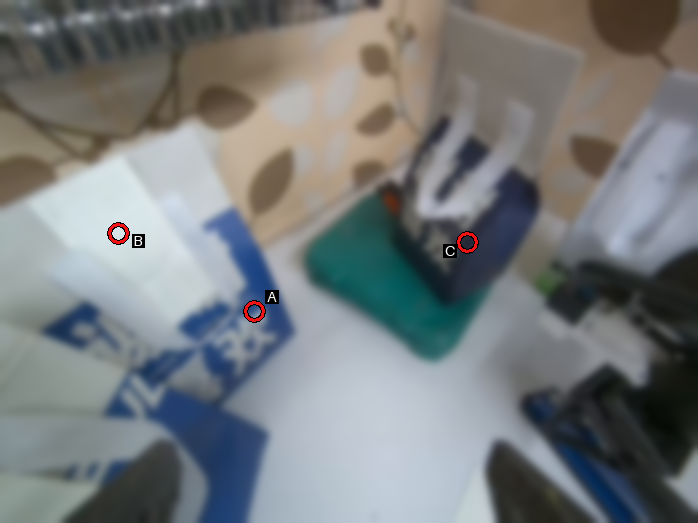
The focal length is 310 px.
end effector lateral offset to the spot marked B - left: 17.4 cm
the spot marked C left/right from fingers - right: 13.8 cm
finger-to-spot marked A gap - 27.6 cm
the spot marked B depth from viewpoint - 25.4 cm
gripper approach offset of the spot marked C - 23.8 cm
